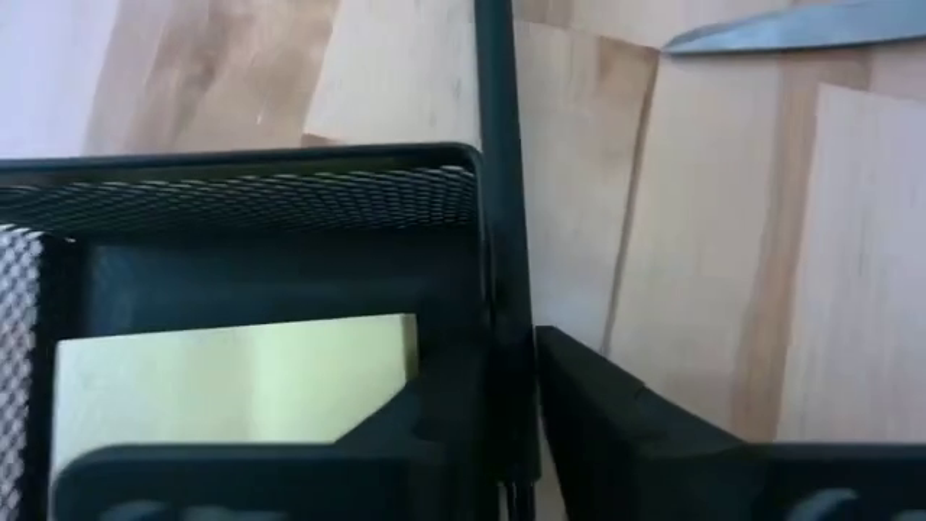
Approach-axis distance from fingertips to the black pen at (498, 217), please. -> The forward distance from the fingertips along the tool axis to the black pen at (498, 217) is 0.9 cm.
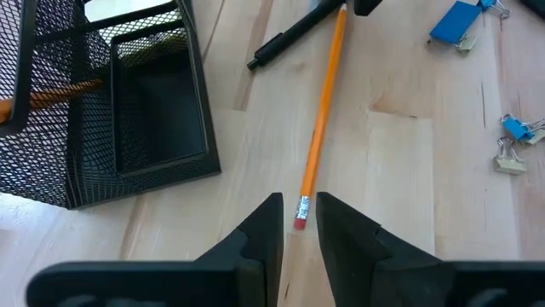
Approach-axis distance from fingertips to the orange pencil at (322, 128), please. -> The forward distance from the fingertips along the tool axis to the orange pencil at (322, 128) is 9.0 cm.
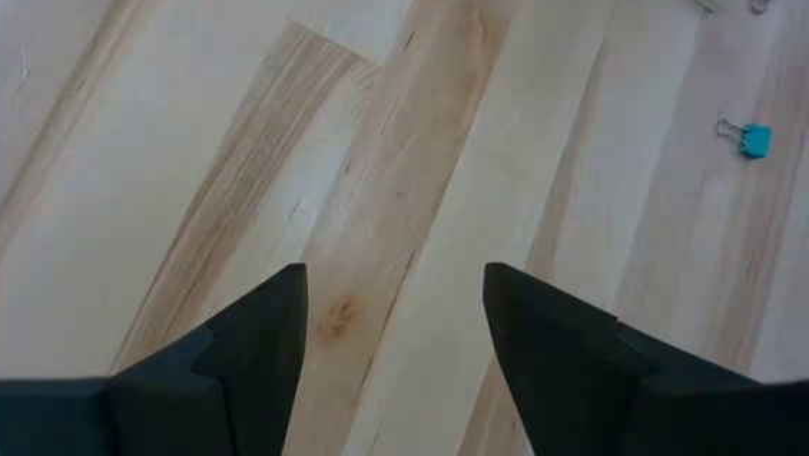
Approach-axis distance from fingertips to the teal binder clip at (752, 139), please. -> The forward distance from the fingertips along the tool axis to the teal binder clip at (752, 139) is 12.3 cm.
